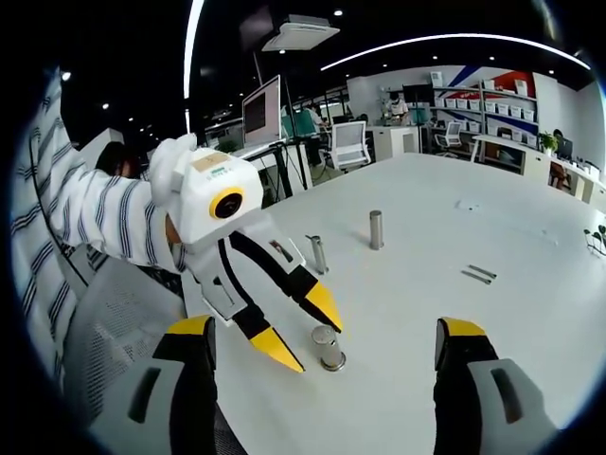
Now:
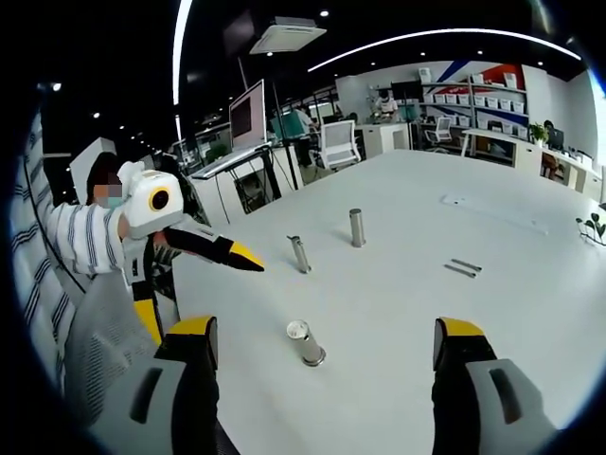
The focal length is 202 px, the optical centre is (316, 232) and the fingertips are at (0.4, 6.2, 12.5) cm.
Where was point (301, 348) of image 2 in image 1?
[323, 352]
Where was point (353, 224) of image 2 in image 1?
[373, 226]
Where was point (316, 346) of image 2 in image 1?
[338, 351]
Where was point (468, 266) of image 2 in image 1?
[484, 273]
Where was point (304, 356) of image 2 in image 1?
[324, 361]
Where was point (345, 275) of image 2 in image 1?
[364, 278]
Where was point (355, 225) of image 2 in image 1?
[375, 227]
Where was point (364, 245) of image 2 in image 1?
[381, 248]
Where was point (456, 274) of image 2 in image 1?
[473, 280]
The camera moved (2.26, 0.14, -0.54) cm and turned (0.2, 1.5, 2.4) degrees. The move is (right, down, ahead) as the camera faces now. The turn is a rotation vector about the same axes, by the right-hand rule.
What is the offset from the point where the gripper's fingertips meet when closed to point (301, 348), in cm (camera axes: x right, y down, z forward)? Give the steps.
Same point in image 1: (323, 352)
Lens distortion: too large to triangulate
Depth by eye ≈ 16.3 cm
Right of the camera ≈ -1.4 cm
Down from the camera ≈ 10.7 cm
From the fingertips = (right, down, depth) − fingertips = (-1.4, 10.7, 16.3) − (0.4, 6.2, 12.5) = (-1.8, 4.5, 3.8) cm
Between the fingers? no
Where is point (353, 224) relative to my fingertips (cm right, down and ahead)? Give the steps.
Same point in image 1: (373, 226)
Lens distortion: too large to triangulate
Depth by eye ≈ 32.0 cm
Right of the camera = (x − centre x) × depth ÷ focal length = (353 − 316) × 32.0 ÷ 202 = 5.9 cm
Down from the camera = (y − centre y) × depth ÷ focal length = (224 − 232) × 32.0 ÷ 202 = -1.3 cm
From the fingertips = (right, down, depth) − fingertips = (5.9, -1.3, 32.0) − (0.4, 6.2, 12.5) = (5.5, -7.5, 19.5) cm
Between the fingers? no
